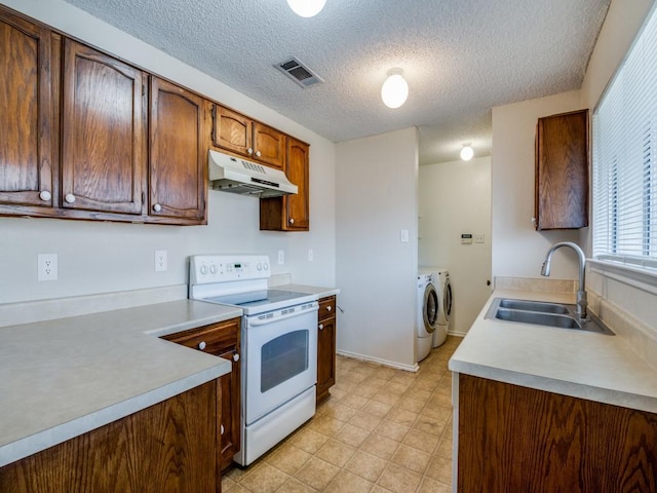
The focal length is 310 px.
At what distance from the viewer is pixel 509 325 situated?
1415mm

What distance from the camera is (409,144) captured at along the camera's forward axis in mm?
3123

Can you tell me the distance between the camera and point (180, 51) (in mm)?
1913

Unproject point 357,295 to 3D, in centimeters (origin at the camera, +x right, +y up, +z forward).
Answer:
(32, -54, 342)

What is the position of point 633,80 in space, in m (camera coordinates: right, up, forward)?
(1.27, 0.69, 1.28)

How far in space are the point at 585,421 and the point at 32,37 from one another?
2344mm

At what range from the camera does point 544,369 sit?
92 centimetres

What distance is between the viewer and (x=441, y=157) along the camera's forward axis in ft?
13.5

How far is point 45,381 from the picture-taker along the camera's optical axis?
818 millimetres

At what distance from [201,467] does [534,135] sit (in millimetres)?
3000

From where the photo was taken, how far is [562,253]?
239 centimetres

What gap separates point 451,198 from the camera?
14.1ft

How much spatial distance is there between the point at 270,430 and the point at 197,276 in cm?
106

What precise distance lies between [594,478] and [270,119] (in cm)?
286

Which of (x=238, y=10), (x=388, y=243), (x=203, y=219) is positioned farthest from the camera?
(x=388, y=243)

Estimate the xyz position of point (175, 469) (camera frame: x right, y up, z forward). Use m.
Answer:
(-0.44, -0.64, 0.88)

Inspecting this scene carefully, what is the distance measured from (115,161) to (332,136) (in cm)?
231

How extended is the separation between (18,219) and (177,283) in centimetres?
82

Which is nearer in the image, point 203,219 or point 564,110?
point 203,219

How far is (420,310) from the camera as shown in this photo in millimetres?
3197

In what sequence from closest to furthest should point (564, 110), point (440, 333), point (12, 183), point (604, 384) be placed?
point (604, 384) < point (12, 183) < point (564, 110) < point (440, 333)

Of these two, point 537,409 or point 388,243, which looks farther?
point 388,243

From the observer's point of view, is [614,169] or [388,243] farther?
[388,243]
